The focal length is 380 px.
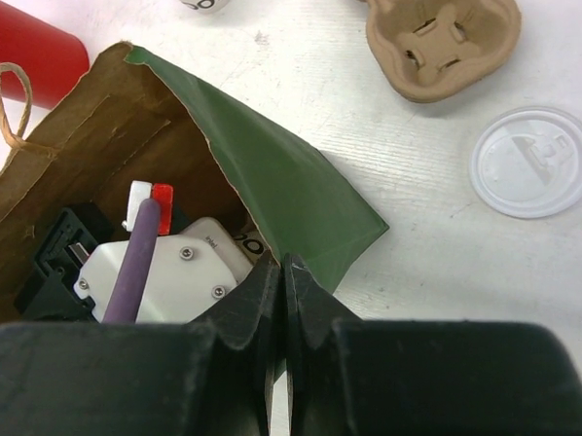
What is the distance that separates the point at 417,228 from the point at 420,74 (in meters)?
0.14

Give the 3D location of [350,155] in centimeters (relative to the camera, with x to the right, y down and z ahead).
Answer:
(6.0, -6.3, 38.3)

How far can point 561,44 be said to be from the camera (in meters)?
0.32

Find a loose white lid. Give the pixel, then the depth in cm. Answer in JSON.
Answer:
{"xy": [532, 162], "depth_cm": 32.7}

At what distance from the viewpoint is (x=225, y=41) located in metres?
0.43

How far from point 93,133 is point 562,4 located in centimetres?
38.2

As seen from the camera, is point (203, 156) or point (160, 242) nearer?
point (160, 242)

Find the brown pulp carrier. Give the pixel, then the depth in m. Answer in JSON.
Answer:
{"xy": [436, 34], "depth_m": 0.342}

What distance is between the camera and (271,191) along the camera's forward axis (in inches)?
6.22

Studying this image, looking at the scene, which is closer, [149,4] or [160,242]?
[160,242]

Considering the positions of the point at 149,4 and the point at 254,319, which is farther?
the point at 149,4

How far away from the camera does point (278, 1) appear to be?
1.338ft

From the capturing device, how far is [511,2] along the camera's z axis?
0.935 ft

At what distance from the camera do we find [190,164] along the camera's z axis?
0.25m

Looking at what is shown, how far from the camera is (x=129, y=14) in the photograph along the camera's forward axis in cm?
47.5

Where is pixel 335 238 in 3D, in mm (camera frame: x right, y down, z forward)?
(24, 11, 204)

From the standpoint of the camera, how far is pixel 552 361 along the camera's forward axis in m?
0.03

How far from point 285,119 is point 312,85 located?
0.04 meters
